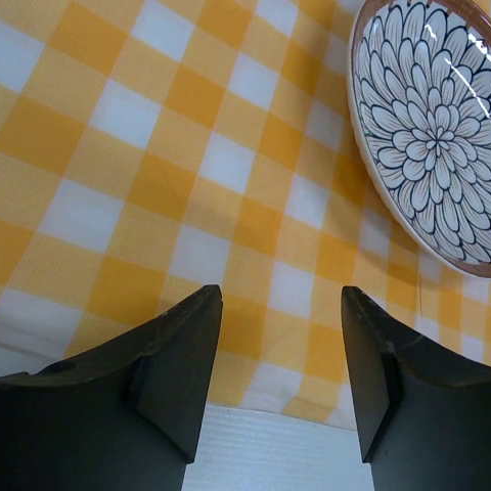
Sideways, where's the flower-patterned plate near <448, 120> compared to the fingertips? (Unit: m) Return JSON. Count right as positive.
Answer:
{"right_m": 0.115}
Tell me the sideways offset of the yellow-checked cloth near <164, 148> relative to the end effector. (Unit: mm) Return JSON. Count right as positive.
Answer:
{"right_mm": -57}
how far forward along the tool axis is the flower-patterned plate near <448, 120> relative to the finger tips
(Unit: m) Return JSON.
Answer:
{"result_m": 0.180}
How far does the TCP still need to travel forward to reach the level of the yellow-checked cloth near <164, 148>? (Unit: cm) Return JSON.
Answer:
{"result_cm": 7.1}
